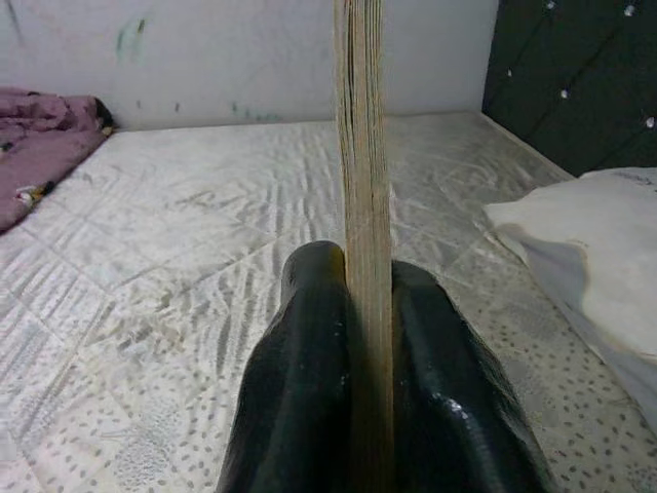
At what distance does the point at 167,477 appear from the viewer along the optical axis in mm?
436

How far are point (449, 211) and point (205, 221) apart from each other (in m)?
0.519

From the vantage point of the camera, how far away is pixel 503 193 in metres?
0.949

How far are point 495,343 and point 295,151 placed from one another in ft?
2.656

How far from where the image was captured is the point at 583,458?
0.443 meters

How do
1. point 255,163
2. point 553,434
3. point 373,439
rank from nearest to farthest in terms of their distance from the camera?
point 373,439 → point 553,434 → point 255,163

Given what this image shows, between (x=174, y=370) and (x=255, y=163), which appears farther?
(x=255, y=163)

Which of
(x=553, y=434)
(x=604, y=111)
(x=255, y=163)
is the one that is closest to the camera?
(x=553, y=434)

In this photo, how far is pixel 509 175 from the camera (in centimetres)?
102.8

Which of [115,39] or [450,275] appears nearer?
[450,275]

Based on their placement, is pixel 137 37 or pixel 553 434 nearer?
pixel 553 434

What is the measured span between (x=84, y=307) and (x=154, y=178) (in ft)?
1.618

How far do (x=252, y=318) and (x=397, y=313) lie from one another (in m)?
0.582

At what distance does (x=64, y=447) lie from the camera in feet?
1.538

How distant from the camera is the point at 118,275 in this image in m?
0.732

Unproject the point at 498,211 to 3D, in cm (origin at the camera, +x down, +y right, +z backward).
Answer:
(-6.4, 31.7, -77.9)

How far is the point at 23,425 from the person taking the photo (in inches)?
19.47

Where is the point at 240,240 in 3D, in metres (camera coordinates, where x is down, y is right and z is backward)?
(-0.008, -0.174, -0.811)

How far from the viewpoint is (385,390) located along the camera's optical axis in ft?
0.236

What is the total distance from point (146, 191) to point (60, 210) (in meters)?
0.187

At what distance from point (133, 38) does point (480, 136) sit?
1104 millimetres

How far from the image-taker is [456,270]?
2.364ft

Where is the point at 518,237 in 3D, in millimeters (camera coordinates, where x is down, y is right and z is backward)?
(-13, 324, -708)
